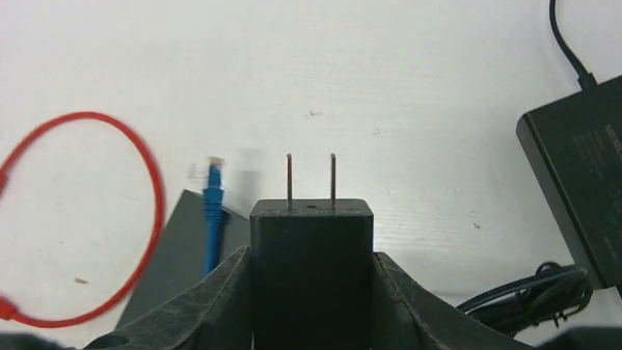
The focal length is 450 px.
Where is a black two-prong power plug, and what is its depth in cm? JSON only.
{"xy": [311, 277], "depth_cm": 13.1}
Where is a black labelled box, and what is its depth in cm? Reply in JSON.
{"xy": [617, 179], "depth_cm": 23.8}
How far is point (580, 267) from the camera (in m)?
0.25
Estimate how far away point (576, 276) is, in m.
0.25
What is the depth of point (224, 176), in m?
0.34
